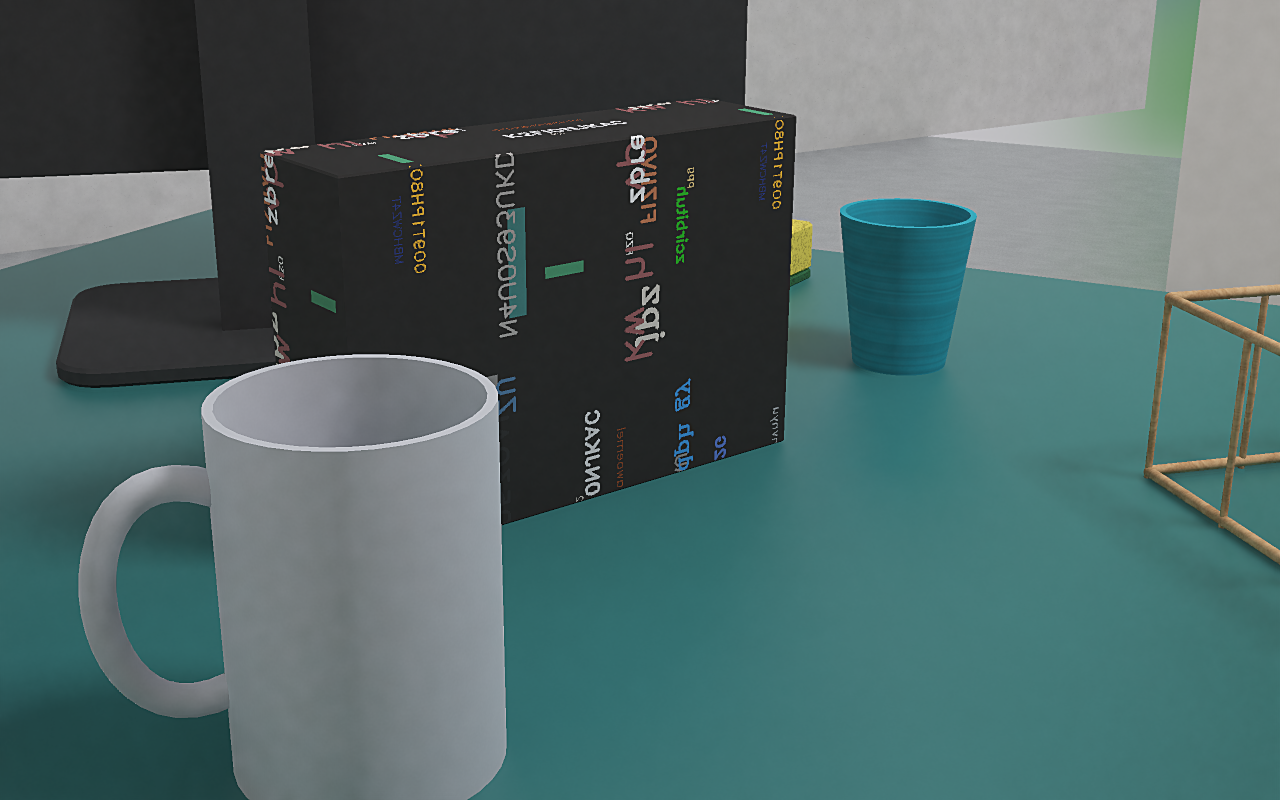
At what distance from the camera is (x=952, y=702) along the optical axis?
50.9 cm

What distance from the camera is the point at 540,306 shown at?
2.035 ft

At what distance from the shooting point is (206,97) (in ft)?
2.665

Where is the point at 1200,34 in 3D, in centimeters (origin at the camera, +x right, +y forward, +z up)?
(114.0, 323.5, 74.3)

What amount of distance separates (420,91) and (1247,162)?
9.130 feet

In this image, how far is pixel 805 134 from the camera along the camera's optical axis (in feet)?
16.263

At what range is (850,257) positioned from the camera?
813 mm

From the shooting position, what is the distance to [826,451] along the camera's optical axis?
0.718 meters

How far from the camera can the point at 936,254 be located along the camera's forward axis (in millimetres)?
792

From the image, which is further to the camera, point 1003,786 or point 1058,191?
point 1058,191

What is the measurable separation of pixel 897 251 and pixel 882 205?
0.205 ft

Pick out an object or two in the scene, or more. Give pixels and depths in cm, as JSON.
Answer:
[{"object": "cup", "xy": [904, 280], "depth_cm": 79.7}, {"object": "mug", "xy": [337, 579], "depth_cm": 41.6}]

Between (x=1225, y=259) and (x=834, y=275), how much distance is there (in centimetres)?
259.3

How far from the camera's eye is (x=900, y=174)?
4646 millimetres

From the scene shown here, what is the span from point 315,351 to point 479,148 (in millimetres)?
98

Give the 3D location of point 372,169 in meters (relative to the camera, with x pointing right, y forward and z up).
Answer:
(-0.094, 0.561, 0.081)

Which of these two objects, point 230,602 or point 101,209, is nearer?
point 230,602

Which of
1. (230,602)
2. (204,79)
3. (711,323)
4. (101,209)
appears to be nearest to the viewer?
(230,602)
